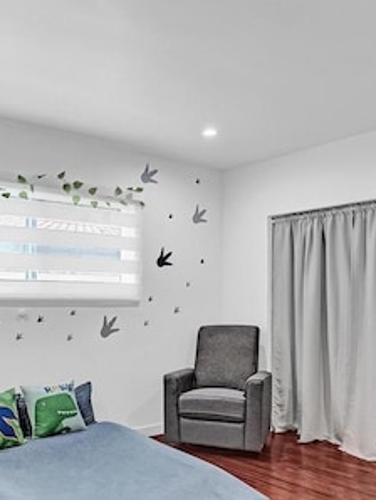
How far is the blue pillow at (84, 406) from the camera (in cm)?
432.4
